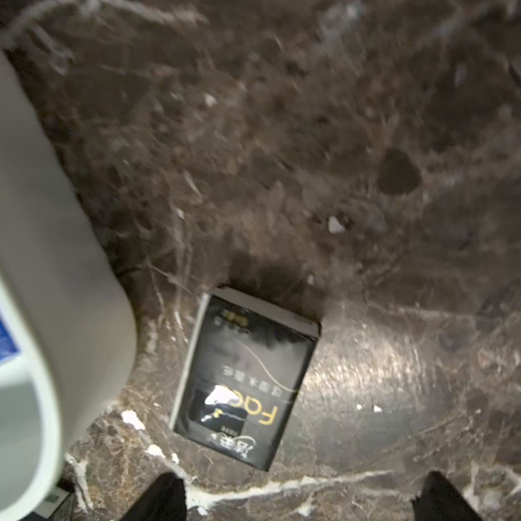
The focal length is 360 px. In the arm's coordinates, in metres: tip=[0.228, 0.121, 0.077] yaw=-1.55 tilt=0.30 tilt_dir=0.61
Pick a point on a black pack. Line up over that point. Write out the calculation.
Black pack: pixel (245, 378)
Going straight down, the gripper lands at: (324, 366)
Offset right in the image ≈ -0.029 m
Offset up in the image ≈ 0.003 m
Image right, in the arm's axes = (cos(yaw), sin(yaw)) = (cos(-1.55), sin(-1.55)) = (0.021, -1.000)
Image up, in the arm's axes = (-sin(yaw), cos(yaw)) = (1.000, 0.021)
Move = offset right × image right + offset up × image up = -0.029 × (0.021, -1.000) + 0.003 × (1.000, 0.021) = (0.002, 0.029) m
Target = tip + move = (0.228, 0.121) + (0.002, 0.029) = (0.230, 0.150) m
Distance to move = √(0.002² + 0.029²) = 0.029 m
Lined up before the move (within 0.02 m)? 0.029 ≥ 0.02, so no
